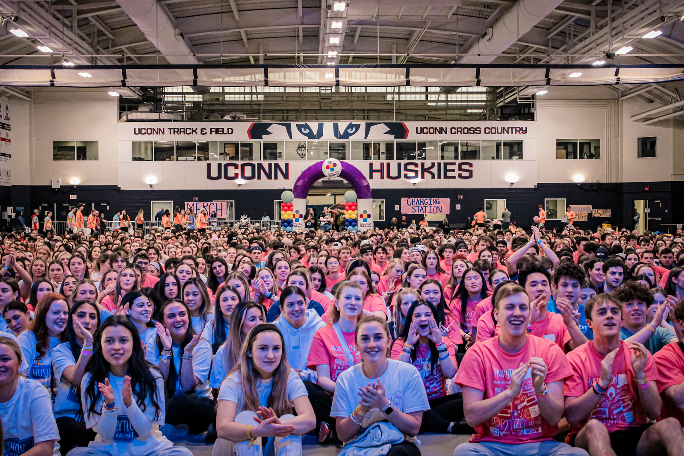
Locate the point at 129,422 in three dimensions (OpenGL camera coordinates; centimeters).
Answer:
(-143, -131, -363)

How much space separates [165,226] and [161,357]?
21022 mm

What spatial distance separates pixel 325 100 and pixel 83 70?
15944 millimetres

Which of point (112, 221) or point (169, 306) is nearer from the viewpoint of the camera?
point (169, 306)

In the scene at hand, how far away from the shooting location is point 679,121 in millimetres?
28000

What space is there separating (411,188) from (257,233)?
14.5 meters

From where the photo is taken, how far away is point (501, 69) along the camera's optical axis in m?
17.4

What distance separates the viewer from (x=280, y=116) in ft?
100

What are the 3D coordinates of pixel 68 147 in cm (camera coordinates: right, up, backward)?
(-1464, 433, -2889)

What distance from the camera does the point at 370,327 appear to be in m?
3.57

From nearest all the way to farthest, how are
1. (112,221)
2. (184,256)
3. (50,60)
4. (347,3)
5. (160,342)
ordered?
(160,342), (184,256), (347,3), (50,60), (112,221)

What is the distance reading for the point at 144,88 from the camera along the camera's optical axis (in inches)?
1192

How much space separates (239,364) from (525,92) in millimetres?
24835

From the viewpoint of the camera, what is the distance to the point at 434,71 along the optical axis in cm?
1734

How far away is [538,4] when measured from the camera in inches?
628

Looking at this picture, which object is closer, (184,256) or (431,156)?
(184,256)

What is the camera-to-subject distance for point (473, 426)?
141 inches

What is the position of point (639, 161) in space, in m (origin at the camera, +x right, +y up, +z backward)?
(15.98, 3.58, -28.95)

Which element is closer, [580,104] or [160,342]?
[160,342]

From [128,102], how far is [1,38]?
1119 centimetres

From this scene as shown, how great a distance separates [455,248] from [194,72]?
35.9 feet

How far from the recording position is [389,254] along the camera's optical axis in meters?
10.5

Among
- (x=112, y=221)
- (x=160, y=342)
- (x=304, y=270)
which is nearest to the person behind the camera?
(x=160, y=342)
